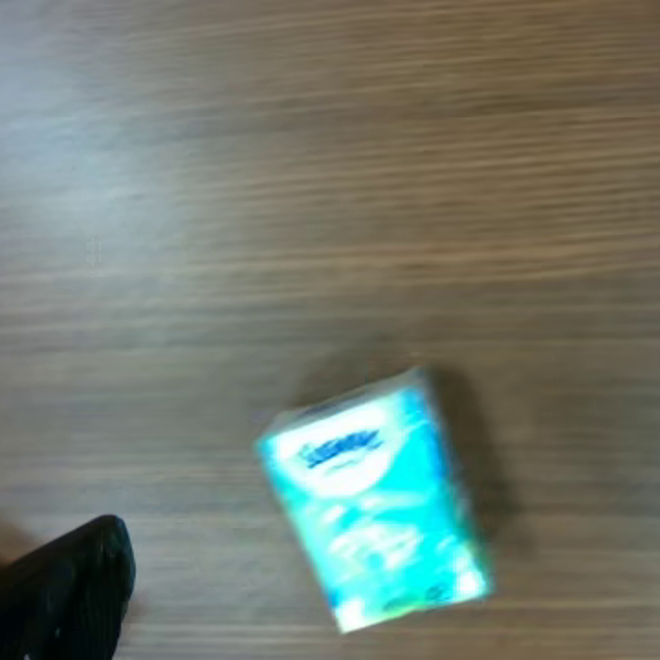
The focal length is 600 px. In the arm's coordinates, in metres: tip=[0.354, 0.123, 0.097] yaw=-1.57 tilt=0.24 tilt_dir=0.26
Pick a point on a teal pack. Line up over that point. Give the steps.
Teal pack: pixel (356, 459)
Going straight down, the gripper lands at: (440, 370)
Gap right in the picture ~ -0.024 m
Gap up in the picture ~ -0.020 m
Picture right, in the arm's axes = (cos(yaw), sin(yaw)) = (cos(-1.57), sin(-1.57)) = (0.001, -1.000)
Picture up, in the arm's axes = (-sin(yaw), cos(yaw)) = (1.000, 0.001)
Move = gap right * picture right + gap up * picture up = -0.024 * (0.001, -1.000) + (-0.020) * (1.000, 0.001) = (-0.020, 0.024) m
New position = tip + move = (0.354, 0.123) + (-0.020, 0.024) = (0.334, 0.147) m
Length of the move = sqrt((-0.020)**2 + 0.024**2) = 0.031 m
Lined up to begin with (within 0.02 m)? 0.031 >= 0.02, so no
